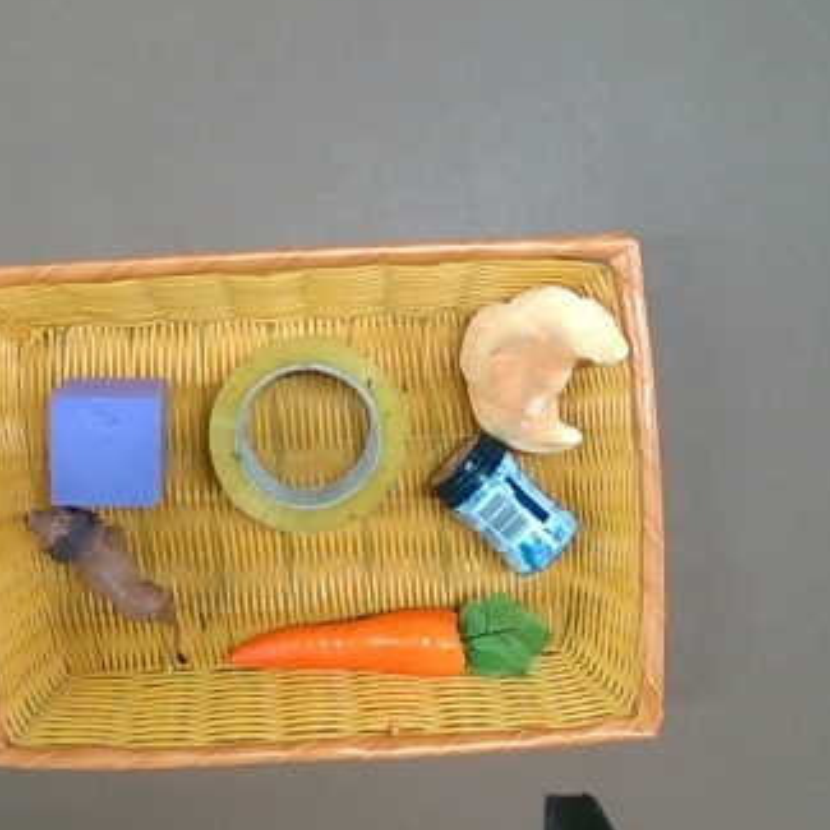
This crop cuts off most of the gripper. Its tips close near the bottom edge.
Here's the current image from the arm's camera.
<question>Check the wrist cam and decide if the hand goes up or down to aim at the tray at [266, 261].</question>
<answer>Up.</answer>
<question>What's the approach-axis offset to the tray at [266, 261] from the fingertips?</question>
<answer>Around 38.0 cm.</answer>
